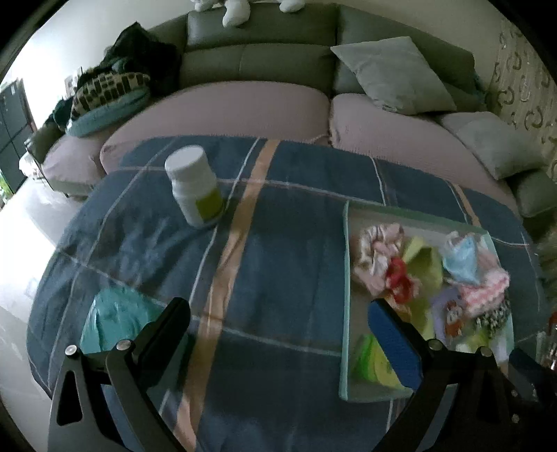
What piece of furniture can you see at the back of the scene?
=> A sofa with cushions
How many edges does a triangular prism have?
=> A triangular prism has nine edges.
Does the gap between the lens and the spot at (115, 320) exceed 8 centimetres? (yes/no)
=> Yes
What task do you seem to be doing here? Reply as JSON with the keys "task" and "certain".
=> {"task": "picking up or placing small items on a cloth-covered surface, perhaps sorting them into a tray", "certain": false}
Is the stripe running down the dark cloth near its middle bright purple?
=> No, that stripe is tan or brownish.
